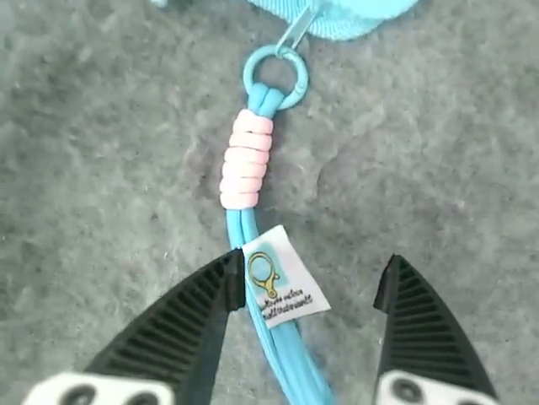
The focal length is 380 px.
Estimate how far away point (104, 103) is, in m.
0.140
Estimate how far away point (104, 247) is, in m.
0.148
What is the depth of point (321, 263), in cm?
15.1
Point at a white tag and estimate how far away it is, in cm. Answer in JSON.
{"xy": [289, 294], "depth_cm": 13.3}
